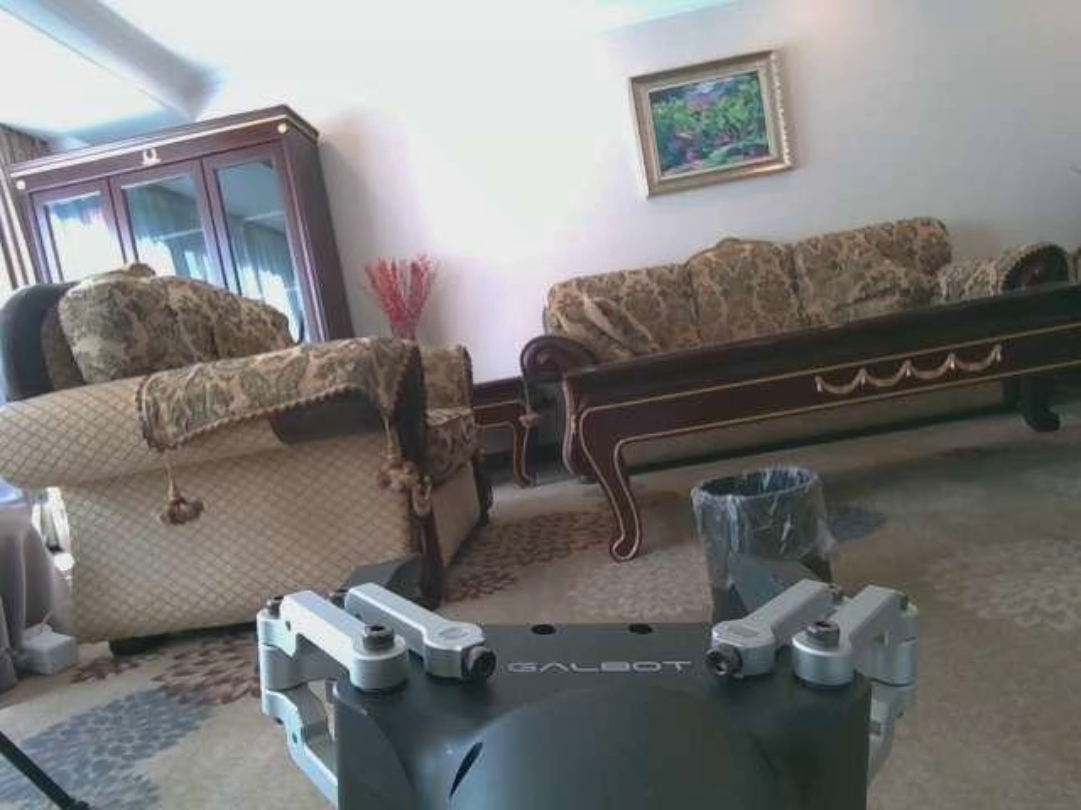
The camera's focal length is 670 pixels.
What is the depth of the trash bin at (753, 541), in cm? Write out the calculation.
Real span ≈ 20.7 cm
Edges: (705, 552), (826, 527)
Span in pixels = √((826 − 705)² + (552 − 527)²) = 124 px
Depth = focal length × real span ÷ span in pixels = 670 × 20.7 ÷ 124 = 111.8 cm
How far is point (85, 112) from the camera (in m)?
3.49
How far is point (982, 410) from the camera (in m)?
2.75
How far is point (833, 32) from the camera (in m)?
3.49
